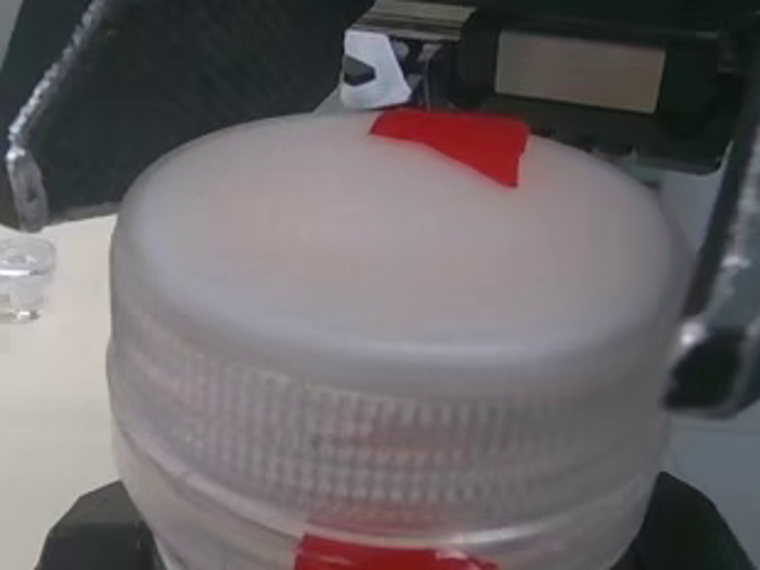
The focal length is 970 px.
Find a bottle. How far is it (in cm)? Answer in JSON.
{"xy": [377, 256], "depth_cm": 5.6}
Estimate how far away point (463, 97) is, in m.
0.114
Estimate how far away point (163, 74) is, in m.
0.073
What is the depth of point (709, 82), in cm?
10.0
